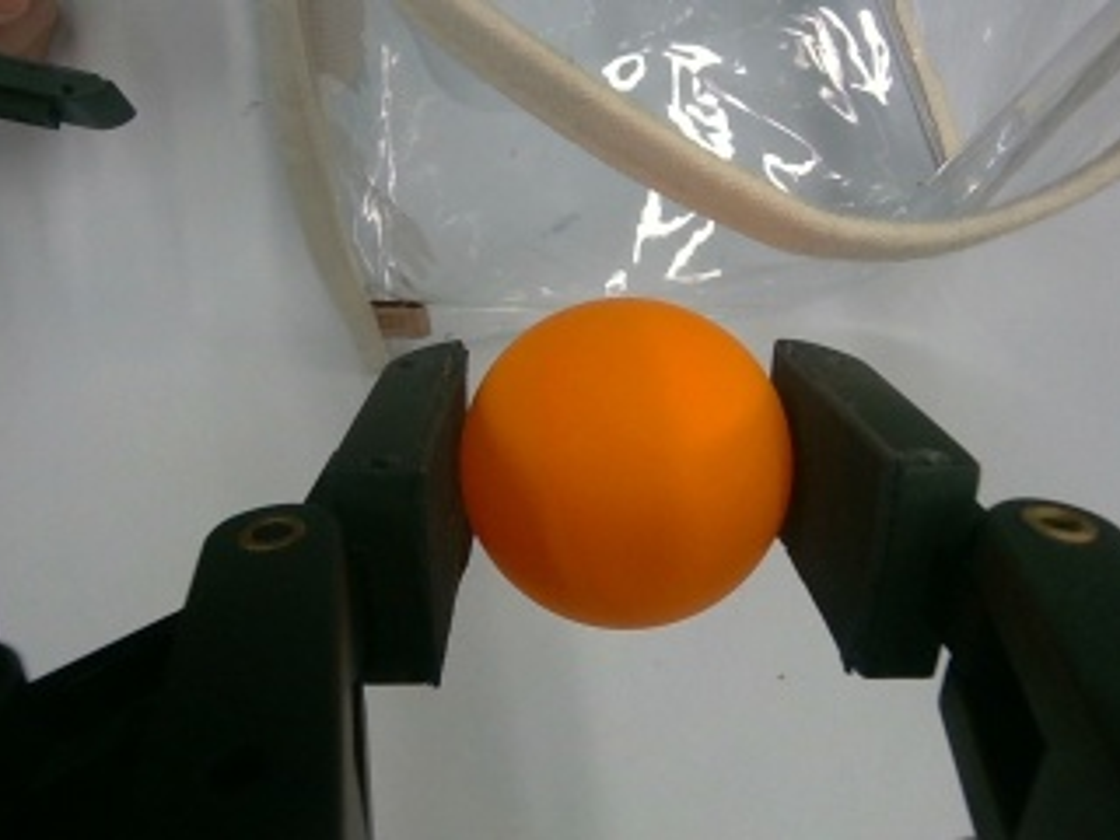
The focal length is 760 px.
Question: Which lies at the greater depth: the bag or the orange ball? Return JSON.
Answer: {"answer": "bag"}

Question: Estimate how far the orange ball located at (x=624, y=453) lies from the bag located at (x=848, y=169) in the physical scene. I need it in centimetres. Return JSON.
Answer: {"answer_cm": 26.4}

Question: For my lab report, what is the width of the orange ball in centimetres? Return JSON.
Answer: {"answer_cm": 3.9}

